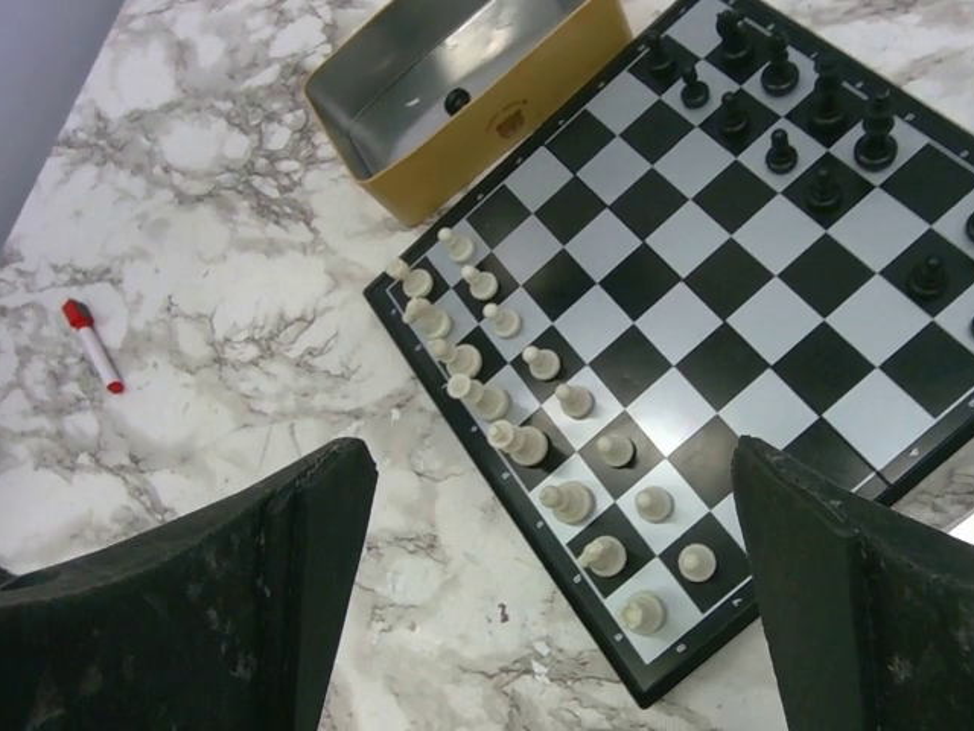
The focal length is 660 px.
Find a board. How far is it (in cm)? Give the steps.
Position in the image: (719, 305)
Edges: (497, 494), (945, 119)
Span in pixels = √((945 - 497)² + (494 - 119)²) = 584 px
Physical span ≈ 28.2 cm
Distance = focal length × physical span / span in pixels = 660 × 28.2 / 584 = 31.9 cm
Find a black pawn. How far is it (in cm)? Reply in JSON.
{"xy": [875, 145], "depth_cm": 30.5}
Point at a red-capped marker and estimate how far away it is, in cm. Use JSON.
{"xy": [78, 312], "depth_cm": 50.9}
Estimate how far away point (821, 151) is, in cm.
32.6
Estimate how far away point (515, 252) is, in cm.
37.4
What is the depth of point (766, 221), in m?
0.33
